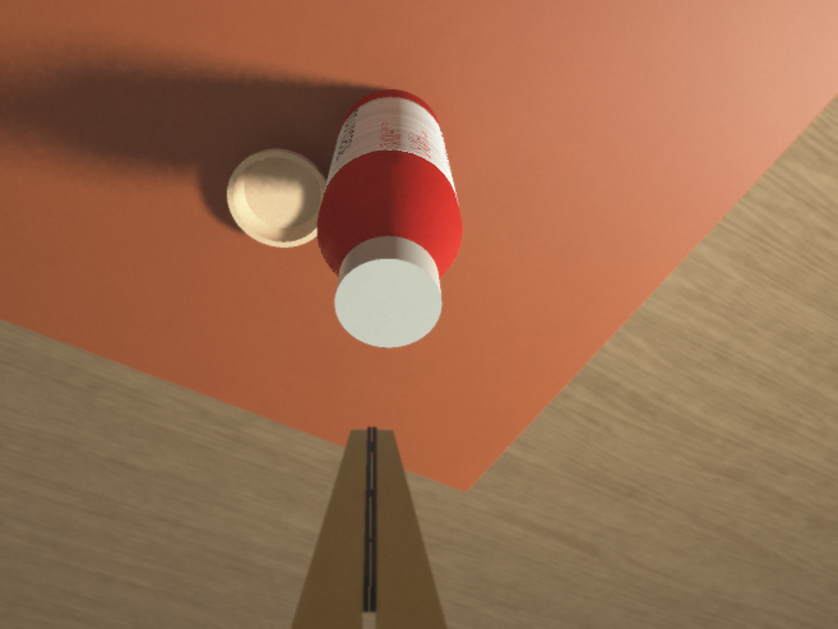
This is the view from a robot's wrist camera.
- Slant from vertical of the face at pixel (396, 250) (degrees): 0
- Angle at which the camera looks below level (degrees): 55
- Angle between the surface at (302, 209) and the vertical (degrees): 90
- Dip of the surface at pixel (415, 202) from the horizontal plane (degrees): 67
